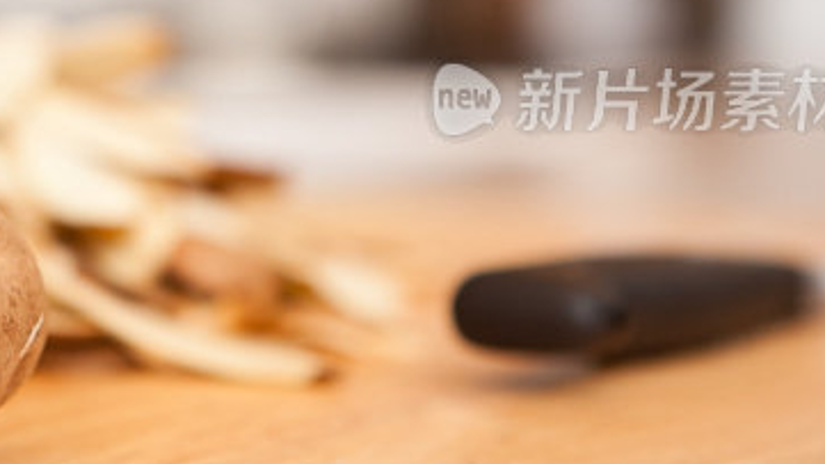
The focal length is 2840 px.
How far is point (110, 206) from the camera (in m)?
0.779
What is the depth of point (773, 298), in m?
0.824
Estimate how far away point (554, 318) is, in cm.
73.5
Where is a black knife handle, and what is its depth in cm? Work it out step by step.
Location: (627, 302)
Edge pixels: (453, 316), (810, 293)
Size in the image = sqrt((810 - 453)^2 + (316 - 293)^2) = 358 px
Actual size: about 9.5 cm
Depth = focal length * actual size / size in the image = 2840 * 9.5 / 358 = 75.4 cm
